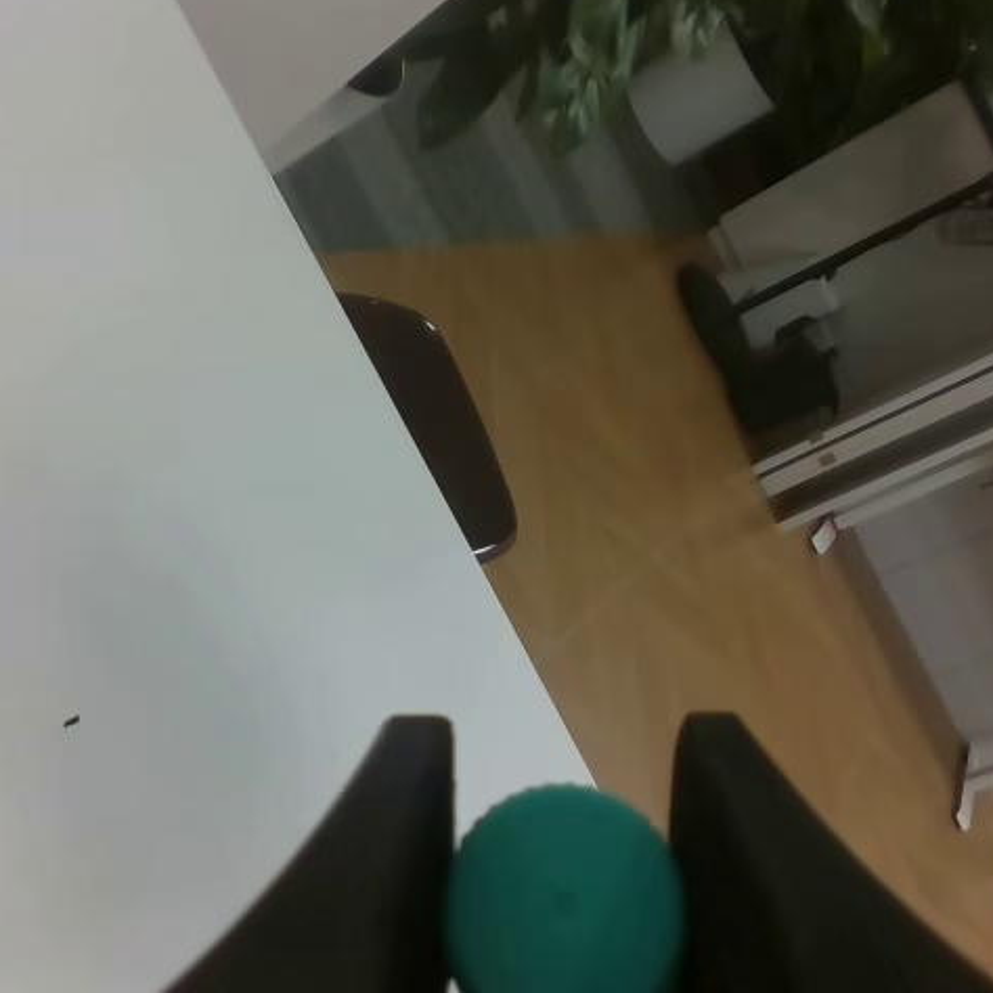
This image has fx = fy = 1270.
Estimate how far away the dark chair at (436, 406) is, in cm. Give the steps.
Real size: about 27.0 cm
Endpoints: (380, 300), (510, 544)
Apparent size = sqrt((510 - 380)^2 + (544 - 300)^2) = 276 px
Distance from the camera = focal length * real size / apparent size = 1270 * 27.0 / 276 = 124.2 cm
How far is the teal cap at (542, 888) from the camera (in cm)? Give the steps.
Real size: about 1.9 cm
Endpoints: (449, 888), (679, 888)
Apparent size = 679 - 449 = 230 px
Distance from the camera = focal length * real size / apparent size = 1270 * 1.9 / 230 = 10.5 cm
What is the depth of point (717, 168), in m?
4.233
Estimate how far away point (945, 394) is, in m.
3.691
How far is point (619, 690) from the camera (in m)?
2.414
